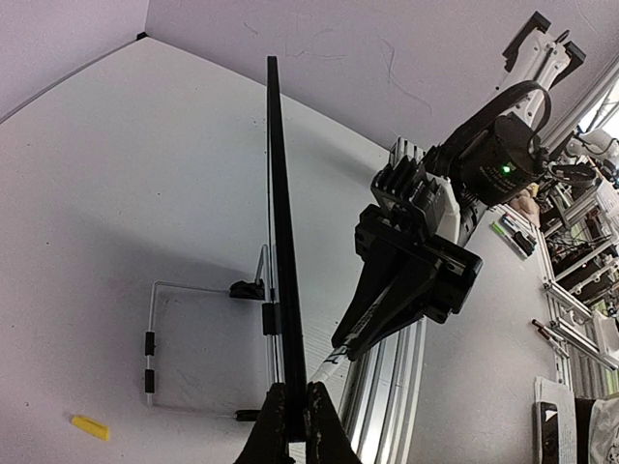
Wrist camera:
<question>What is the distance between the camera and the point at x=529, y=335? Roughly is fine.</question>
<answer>57 cm</answer>
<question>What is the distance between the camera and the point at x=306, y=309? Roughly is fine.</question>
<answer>44 cm</answer>
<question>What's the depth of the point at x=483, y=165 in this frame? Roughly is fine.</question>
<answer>22 cm</answer>
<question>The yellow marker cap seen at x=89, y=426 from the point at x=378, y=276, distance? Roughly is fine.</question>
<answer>32 cm</answer>
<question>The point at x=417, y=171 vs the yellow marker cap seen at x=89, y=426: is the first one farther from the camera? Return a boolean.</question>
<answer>False</answer>
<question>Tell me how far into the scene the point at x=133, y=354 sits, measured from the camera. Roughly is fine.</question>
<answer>32 cm</answer>
